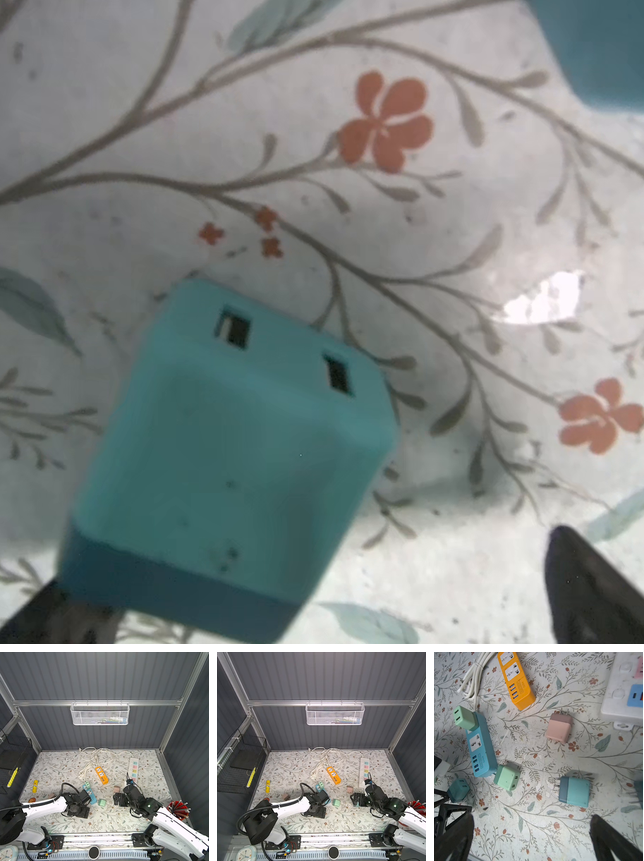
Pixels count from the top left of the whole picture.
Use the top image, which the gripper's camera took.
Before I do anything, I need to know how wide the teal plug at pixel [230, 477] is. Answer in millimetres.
38 millimetres.

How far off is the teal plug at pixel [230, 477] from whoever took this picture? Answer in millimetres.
68 millimetres.

